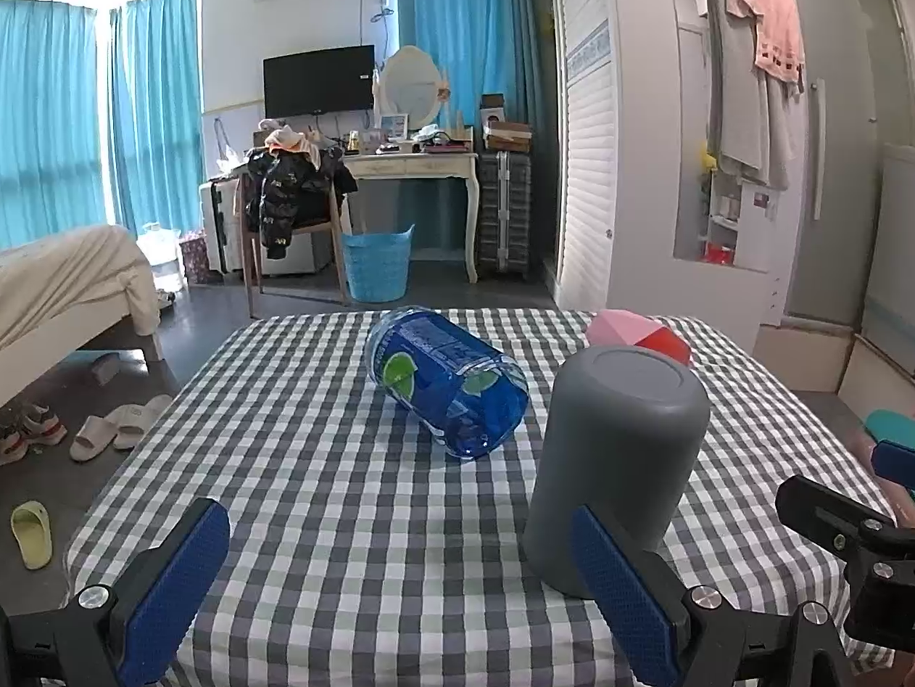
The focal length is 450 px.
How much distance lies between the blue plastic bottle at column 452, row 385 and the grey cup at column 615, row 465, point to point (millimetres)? around 116 mm
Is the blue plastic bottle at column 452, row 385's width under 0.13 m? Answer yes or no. yes
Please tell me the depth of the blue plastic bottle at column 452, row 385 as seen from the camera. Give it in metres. around 0.248 m
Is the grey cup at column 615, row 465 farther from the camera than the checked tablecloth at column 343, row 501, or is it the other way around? the checked tablecloth
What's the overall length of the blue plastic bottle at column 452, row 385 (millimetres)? around 121 mm
